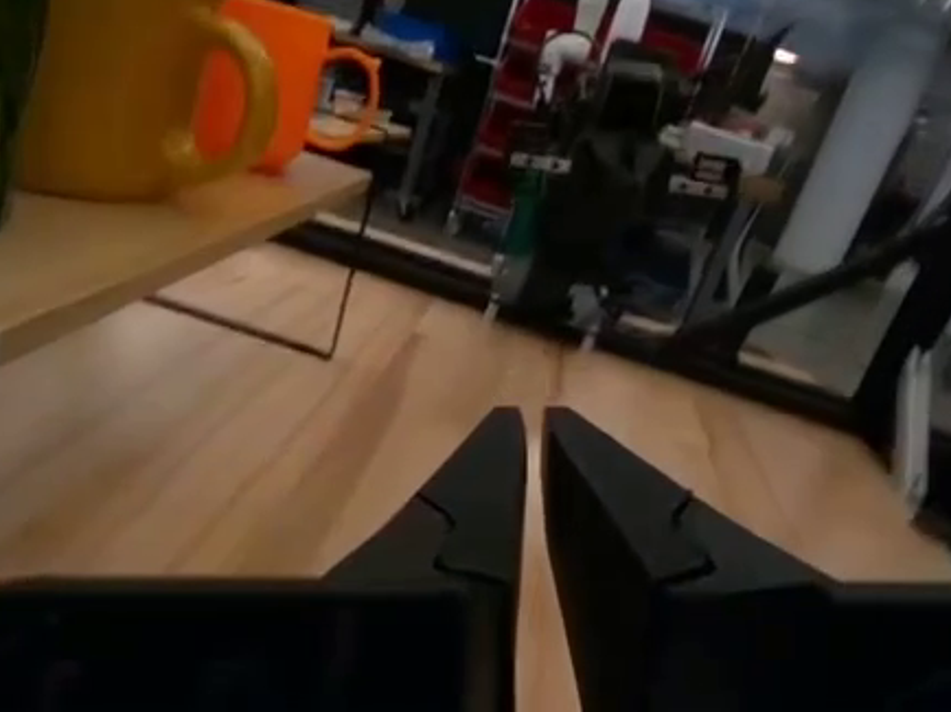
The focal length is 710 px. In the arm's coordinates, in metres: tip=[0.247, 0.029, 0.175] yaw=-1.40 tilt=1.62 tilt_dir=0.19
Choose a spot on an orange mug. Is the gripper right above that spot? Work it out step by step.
Orange mug: at (292, 31)
Spot straight below the gripper: below the image
Gap right in the image ≈ -0.134 m
Gap up in the image ≈ 0.307 m
Image right, in the arm's axes = (cos(yaw), sin(yaw)) = (cos(-1.40), sin(-1.40)) = (0.170, -0.985)
Image up, in the arm's axes = (-sin(yaw), cos(yaw)) = (0.985, 0.170)
Move = gap right × image right + gap up × image up = -0.134 × (0.170, -0.985) + 0.307 × (0.985, 0.170) = (0.280, 0.184) m
New position = tip + move = (0.247, 0.029) + (0.280, 0.184) = (0.527, 0.213) m
Length of the move = √(0.280² + 0.184²) = 0.335 m
Lined up (within 0.02 m)? 0.335 ≥ 0.02, so no
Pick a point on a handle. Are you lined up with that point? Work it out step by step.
Handle: at (331, 143)
Spot straight below the gripper: below the image
Gap right in the image ≈ -0.105 m
Gap up in the image ≈ 0.339 m
Image right, in the arm's axes = (cos(yaw), sin(yaw)) = (cos(-1.40), sin(-1.40)) = (0.170, -0.985)
Image up, in the arm's axes = (-sin(yaw), cos(yaw)) = (0.985, 0.170)
Move = gap right × image right + gap up × image up = -0.105 × (0.170, -0.985) + 0.339 × (0.985, 0.170) = (0.316, 0.161) m
New position = tip + move = (0.247, 0.029) + (0.316, 0.161) = (0.563, 0.190) m
Length of the move = √(0.316² + 0.161²) = 0.355 m
Lined up (within 0.02 m)? 0.355 ≥ 0.02, so no
